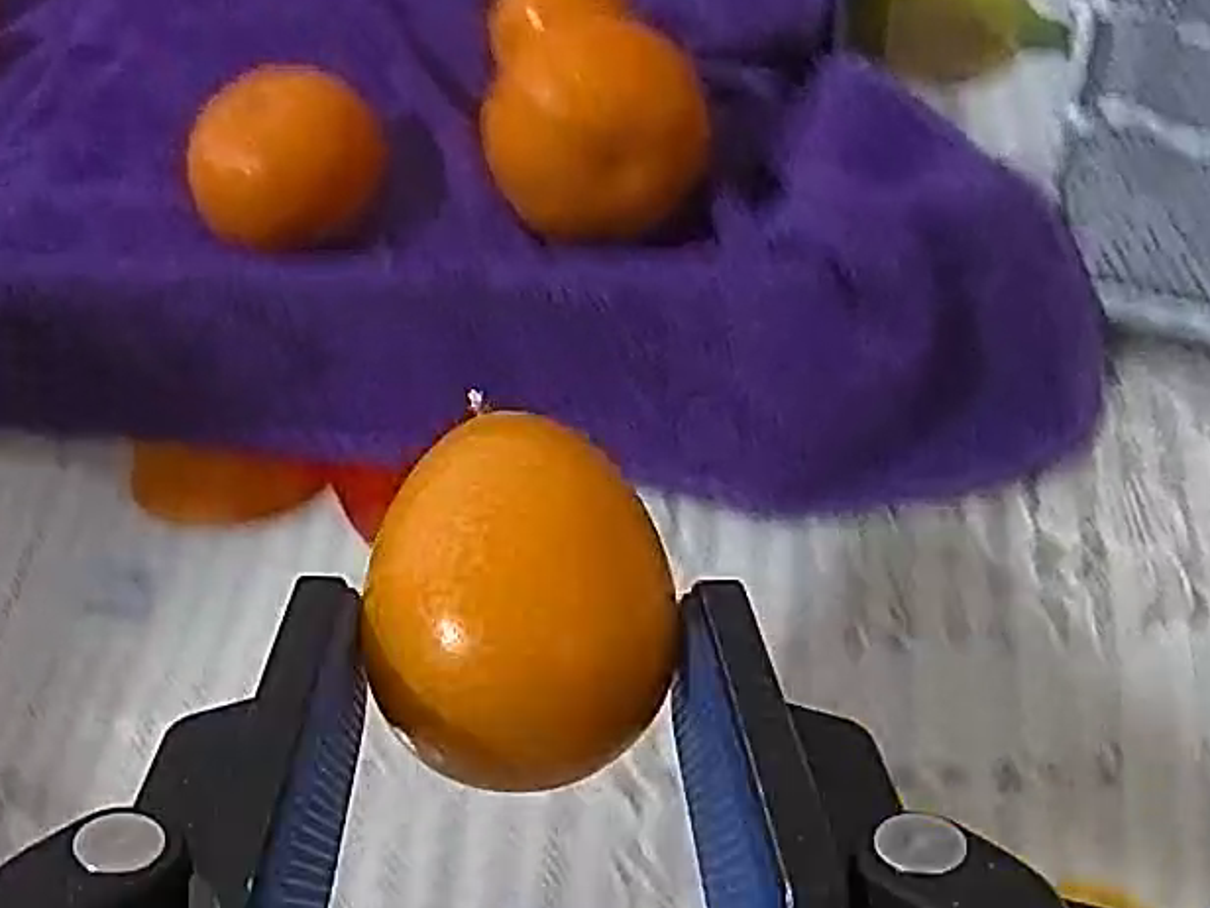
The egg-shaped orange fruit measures 1.2 in across.
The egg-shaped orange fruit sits 4.3 in from the camera.
